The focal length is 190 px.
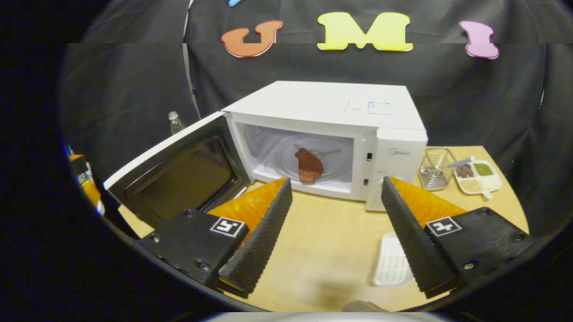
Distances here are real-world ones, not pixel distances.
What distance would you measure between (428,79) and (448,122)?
20.7cm

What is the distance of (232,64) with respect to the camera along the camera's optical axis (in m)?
0.599

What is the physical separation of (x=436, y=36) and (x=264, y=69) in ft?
2.163

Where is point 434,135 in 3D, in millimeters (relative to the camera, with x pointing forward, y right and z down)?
(543, 562, -112)

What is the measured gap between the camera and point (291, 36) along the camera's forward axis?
55.9 centimetres

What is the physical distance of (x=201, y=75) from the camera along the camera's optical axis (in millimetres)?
608

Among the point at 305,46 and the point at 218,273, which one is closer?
the point at 218,273

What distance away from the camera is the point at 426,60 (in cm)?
42.6

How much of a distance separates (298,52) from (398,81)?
0.387 meters

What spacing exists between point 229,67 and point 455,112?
88.2 cm

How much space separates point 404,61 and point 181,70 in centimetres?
84.6

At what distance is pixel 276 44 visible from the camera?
575 mm

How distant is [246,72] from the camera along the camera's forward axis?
0.618 meters

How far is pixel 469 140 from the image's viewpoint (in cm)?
47.7

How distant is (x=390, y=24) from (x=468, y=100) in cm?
43.8

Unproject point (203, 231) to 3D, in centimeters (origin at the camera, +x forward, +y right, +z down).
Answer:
(7.6, -4.1, 3.7)

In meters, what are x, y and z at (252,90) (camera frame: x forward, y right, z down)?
(0.643, -0.136, -0.293)

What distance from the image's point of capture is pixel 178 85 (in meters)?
0.599

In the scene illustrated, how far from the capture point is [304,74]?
617mm

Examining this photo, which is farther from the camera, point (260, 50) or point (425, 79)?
point (260, 50)

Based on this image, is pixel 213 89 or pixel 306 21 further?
pixel 213 89
